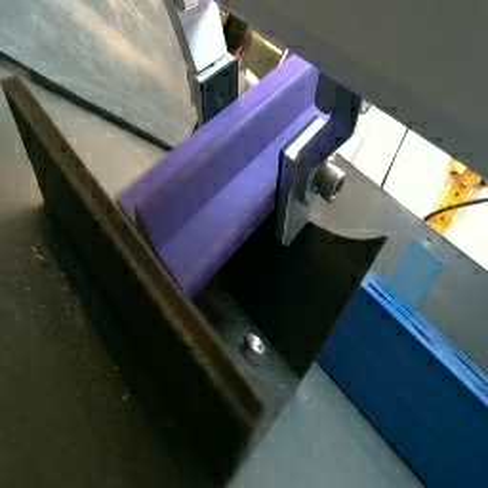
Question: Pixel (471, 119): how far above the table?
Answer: Its height is 92 millimetres.

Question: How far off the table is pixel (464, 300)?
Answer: It's 96 millimetres up.

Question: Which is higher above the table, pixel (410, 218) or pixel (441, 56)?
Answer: Pixel (410, 218) is higher.

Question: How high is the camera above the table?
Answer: It's 68 millimetres up.

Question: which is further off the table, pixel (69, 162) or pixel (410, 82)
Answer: Pixel (410, 82) is higher.

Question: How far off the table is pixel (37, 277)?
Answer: Its height is 0 millimetres.

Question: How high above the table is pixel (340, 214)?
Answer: It's 72 millimetres up.

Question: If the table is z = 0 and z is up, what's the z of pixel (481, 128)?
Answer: Its height is 92 millimetres.

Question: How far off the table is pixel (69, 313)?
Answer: Its height is 0 millimetres.

